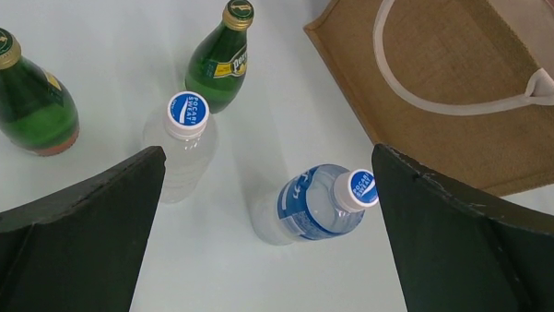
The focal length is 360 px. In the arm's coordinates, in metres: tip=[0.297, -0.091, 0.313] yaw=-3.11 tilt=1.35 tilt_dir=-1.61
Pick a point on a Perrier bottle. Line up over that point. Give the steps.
Perrier bottle: at (33, 111)
Where the gripper would land: (190, 239)
Error right in the picture: about -0.154 m
Error up in the picture: about 0.088 m
Picture right, in the arm's axes = (cos(yaw), sin(yaw)) = (cos(-3.11), sin(-3.11)) = (-1.000, -0.032)
Picture up, in the arm's axes = (-sin(yaw), cos(yaw)) = (0.032, -1.000)
Move = error right * picture right + error up * picture up = -0.154 * (-1.000, -0.032) + 0.088 * (0.032, -1.000) = (0.157, -0.083) m
Target = tip + move = (0.297, -0.091) + (0.157, -0.083) = (0.454, -0.174) m
Length of the move = sqrt(0.157^2 + (-0.083)^2) = 0.178 m
Lined up before moving (within 0.02 m)? 0.178 >= 0.02, so no
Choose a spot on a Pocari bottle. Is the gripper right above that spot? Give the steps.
Pocari bottle: at (322, 204)
Where the gripper would land: (190, 239)
Error right in the picture: about 0.088 m
Error up in the picture: about 0.011 m
Picture right, in the arm's axes = (cos(yaw), sin(yaw)) = (cos(-3.11), sin(-3.11)) = (-1.000, -0.032)
Picture up, in the arm's axes = (-sin(yaw), cos(yaw)) = (0.032, -1.000)
Move = error right * picture right + error up * picture up = 0.088 * (-1.000, -0.032) + 0.011 * (0.032, -1.000) = (-0.088, -0.014) m
Target = tip + move = (0.297, -0.091) + (-0.088, -0.014) = (0.209, -0.105) m
Length of the move = sqrt((-0.088)^2 + (-0.014)^2) = 0.089 m
Lined up (within 0.02 m)? 0.089 >= 0.02, so no
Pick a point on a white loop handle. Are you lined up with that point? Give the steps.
White loop handle: at (541, 92)
Where the gripper would land: (190, 239)
Error right in the picture: about 0.282 m
Error up in the picture: about 0.107 m
Picture right, in the arm's axes = (cos(yaw), sin(yaw)) = (cos(-3.11), sin(-3.11)) = (-1.000, -0.032)
Picture up, in the arm's axes = (-sin(yaw), cos(yaw)) = (0.032, -1.000)
Move = error right * picture right + error up * picture up = 0.282 * (-1.000, -0.032) + 0.107 * (0.032, -1.000) = (-0.279, -0.116) m
Target = tip + move = (0.297, -0.091) + (-0.279, -0.116) = (0.018, -0.207) m
Length of the move = sqrt((-0.279)^2 + (-0.116)^2) = 0.302 m
Lined up (within 0.02 m)? 0.302 >= 0.02, so no
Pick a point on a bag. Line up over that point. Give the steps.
Bag: at (439, 37)
Where the gripper would land: (190, 239)
Error right in the picture: about 0.231 m
Error up in the picture: about 0.195 m
Picture right, in the arm's axes = (cos(yaw), sin(yaw)) = (cos(-3.11), sin(-3.11)) = (-1.000, -0.032)
Picture up, in the arm's axes = (-sin(yaw), cos(yaw)) = (0.032, -1.000)
Move = error right * picture right + error up * picture up = 0.231 * (-1.000, -0.032) + 0.195 * (0.032, -1.000) = (-0.225, -0.202) m
Target = tip + move = (0.297, -0.091) + (-0.225, -0.202) = (0.072, -0.293) m
Length of the move = sqrt((-0.225)^2 + (-0.202)^2) = 0.302 m
Lined up before moving (within 0.02 m)? 0.302 >= 0.02, so no
